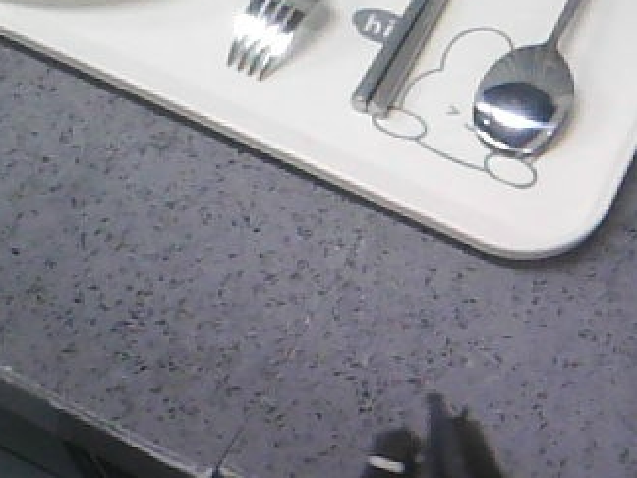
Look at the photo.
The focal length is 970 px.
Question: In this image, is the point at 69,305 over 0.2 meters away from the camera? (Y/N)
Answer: Y

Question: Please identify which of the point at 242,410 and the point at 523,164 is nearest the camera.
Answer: It looks like the point at 242,410 is nearer.

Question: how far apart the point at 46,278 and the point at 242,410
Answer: Estimated: 0.08 meters.

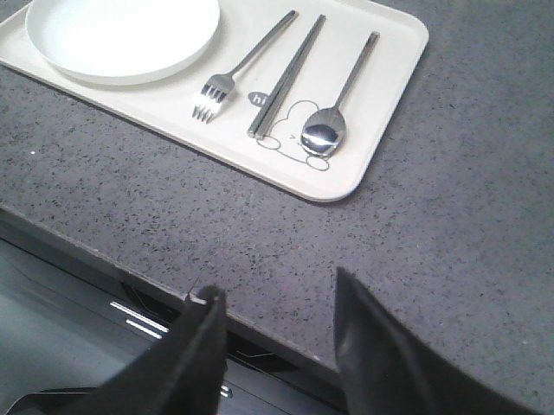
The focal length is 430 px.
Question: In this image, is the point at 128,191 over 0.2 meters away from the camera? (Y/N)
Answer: Y

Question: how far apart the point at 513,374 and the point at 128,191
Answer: Estimated: 0.30 meters.

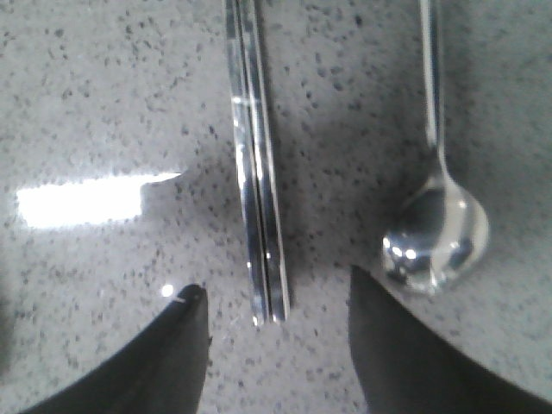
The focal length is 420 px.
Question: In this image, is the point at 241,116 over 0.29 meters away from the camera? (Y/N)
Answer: N

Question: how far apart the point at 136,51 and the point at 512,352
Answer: Estimated: 0.18 meters.

